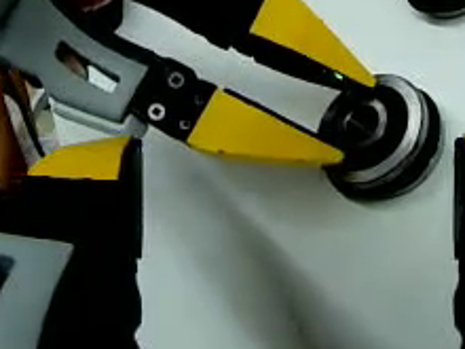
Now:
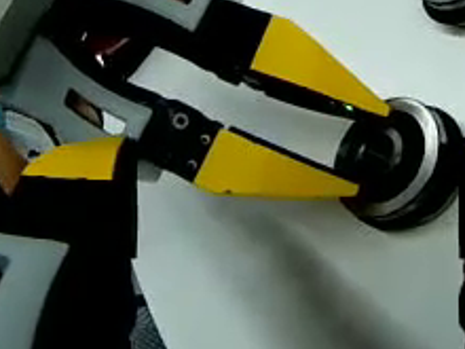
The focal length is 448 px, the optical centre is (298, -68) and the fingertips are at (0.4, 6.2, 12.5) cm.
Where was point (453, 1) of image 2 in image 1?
out of view
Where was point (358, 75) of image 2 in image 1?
[350, 48]
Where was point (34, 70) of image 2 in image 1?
[25, 21]
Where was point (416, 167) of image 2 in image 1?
[398, 140]
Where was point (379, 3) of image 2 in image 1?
out of view
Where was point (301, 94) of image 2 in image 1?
[294, 61]
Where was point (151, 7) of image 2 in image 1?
out of view
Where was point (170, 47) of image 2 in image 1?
[162, 8]
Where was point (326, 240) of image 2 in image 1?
[301, 207]
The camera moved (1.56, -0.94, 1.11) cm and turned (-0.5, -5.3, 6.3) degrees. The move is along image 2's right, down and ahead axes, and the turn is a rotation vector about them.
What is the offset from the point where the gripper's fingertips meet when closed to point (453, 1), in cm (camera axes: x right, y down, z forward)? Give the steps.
Same point in image 1: out of view, so can't triangulate
Depth by eye ≈ 14.5 cm
Right of the camera ≈ 5.3 cm
Down from the camera ≈ 2.3 cm
From the fingertips = (right, down, depth) - fingertips = (5.3, 2.3, 14.5) - (0.4, 6.2, 12.5) = (4.9, -3.9, 2.0) cm
Between the fingers? no
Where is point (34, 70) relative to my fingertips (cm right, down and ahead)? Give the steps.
Same point in image 1: (25, 21)
Lens distortion: too large to triangulate
Depth by eye ≈ 13.4 cm
Right of the camera ≈ -9.4 cm
Down from the camera ≈ 4.9 cm
From the fingertips = (right, down, depth) - fingertips = (-9.4, 4.9, 13.4) - (0.4, 6.2, 12.5) = (-9.8, -1.3, 0.9) cm
Between the fingers? no
